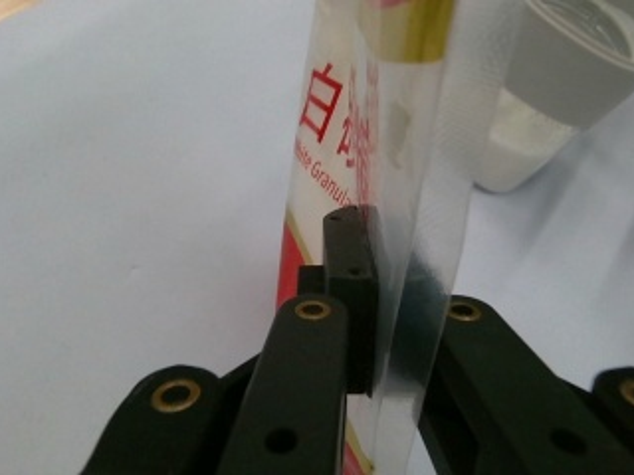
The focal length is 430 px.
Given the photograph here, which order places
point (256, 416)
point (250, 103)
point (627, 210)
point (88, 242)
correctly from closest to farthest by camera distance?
1. point (256, 416)
2. point (88, 242)
3. point (250, 103)
4. point (627, 210)

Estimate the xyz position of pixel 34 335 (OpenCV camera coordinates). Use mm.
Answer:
(-119, 42, 180)

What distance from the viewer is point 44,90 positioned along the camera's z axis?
229 mm

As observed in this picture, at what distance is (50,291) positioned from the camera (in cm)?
18.9

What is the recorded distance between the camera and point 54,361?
178mm

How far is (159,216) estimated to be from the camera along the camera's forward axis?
212 mm

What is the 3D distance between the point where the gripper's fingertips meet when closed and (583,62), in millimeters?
133

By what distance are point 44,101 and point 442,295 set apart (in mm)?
242

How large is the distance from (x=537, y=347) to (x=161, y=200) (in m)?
0.21

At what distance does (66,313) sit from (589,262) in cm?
27.6

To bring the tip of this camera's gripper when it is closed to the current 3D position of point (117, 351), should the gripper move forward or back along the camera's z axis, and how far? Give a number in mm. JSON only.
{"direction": "forward", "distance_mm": 73}

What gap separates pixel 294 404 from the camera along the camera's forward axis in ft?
0.18

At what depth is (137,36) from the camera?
10.02 inches

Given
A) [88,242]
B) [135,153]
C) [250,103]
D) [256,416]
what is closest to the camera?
[256,416]

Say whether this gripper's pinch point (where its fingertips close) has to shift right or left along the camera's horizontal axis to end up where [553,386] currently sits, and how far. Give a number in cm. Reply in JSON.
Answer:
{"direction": "right", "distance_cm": 2.3}

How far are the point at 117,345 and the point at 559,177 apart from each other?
26.9cm

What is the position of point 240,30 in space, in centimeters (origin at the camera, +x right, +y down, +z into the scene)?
(-4.8, -13.1, 27.1)

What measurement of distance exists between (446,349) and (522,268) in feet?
0.64

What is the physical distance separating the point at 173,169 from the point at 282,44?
11.3 centimetres

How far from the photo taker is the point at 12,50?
0.23 metres

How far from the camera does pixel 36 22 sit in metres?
0.25

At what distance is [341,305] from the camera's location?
0.08 metres

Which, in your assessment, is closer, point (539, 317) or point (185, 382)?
point (185, 382)

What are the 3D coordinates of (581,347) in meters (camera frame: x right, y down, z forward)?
(0.141, 0.059, 0.227)

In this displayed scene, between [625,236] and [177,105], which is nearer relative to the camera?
[177,105]

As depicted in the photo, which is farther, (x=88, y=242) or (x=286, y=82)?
(x=286, y=82)

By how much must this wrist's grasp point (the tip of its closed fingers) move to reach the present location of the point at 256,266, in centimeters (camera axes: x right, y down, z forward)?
(-3.9, 1.2, 10.0)
